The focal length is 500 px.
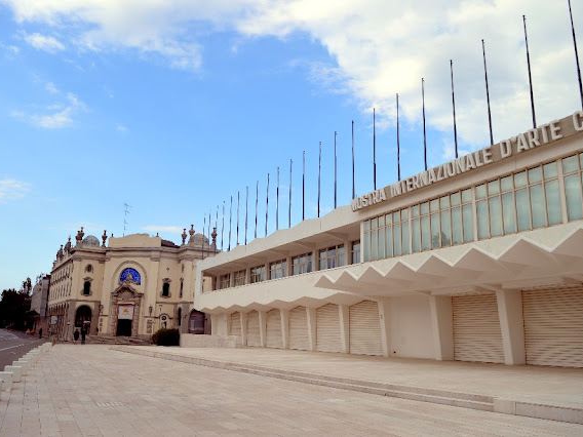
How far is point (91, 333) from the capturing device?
212 feet

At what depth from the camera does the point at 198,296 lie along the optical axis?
49689 mm

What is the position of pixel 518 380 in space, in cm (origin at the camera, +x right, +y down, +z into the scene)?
(612, 435, 1333)

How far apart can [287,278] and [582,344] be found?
19349 millimetres

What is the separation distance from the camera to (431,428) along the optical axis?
7788 mm

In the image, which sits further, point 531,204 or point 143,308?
point 143,308

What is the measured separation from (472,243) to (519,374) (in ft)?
21.0

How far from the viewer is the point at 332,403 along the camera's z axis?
10.4m

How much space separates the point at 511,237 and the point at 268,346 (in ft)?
81.0

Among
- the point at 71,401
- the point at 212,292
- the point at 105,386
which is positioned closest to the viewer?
the point at 71,401

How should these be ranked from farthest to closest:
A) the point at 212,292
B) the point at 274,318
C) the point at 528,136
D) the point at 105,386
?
the point at 212,292, the point at 274,318, the point at 528,136, the point at 105,386

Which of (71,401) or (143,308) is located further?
(143,308)

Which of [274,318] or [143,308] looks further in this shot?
[143,308]

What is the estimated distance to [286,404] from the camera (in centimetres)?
1014

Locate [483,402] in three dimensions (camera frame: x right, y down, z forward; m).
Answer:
(3.81, 3.65, 9.83)

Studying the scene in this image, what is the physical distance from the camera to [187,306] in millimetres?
64380

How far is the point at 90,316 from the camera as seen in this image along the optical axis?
222 ft

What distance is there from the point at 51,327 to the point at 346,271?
231 ft

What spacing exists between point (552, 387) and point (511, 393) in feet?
6.28

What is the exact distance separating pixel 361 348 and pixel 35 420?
2191 centimetres

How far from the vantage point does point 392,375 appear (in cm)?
1444

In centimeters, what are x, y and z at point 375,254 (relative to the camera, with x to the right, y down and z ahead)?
(434, 189, 2583)

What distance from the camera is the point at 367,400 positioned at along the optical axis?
1100cm
